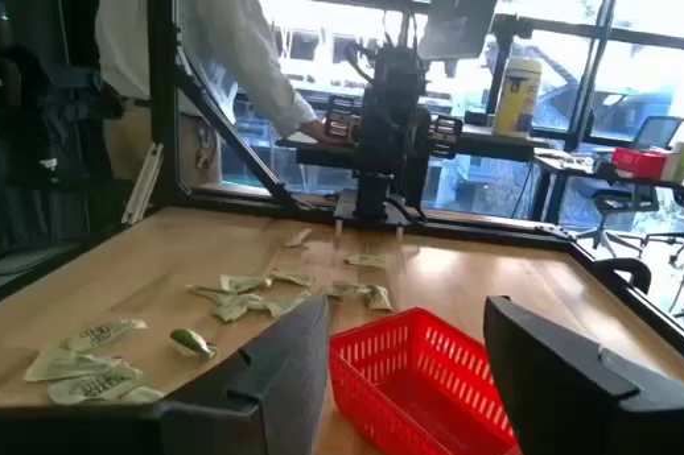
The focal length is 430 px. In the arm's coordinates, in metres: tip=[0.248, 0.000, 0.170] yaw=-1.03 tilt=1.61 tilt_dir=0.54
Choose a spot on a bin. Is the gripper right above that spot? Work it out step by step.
Bin: at (404, 356)
Where the gripper would land: below the image
Gap right in the image ~ 0.037 m
Gap up in the image ~ 0.237 m
Image right, in the arm's axes = (cos(yaw), sin(yaw)) = (cos(-1.03), sin(-1.03)) = (0.515, -0.857)
Image up, in the arm's axes = (-sin(yaw), cos(yaw)) = (0.857, 0.515)
Move = gap right * image right + gap up * image up = 0.037 * (0.515, -0.857) + 0.237 * (0.857, 0.515) = (0.222, 0.090) m
Goal = tip + move = (0.248, 0.000) + (0.222, 0.090) = (0.470, 0.090) m
Length of the move = sqrt(0.222**2 + 0.090**2) = 0.240 m
Lined up (within 0.02 m)? 0.240 >= 0.02, so no
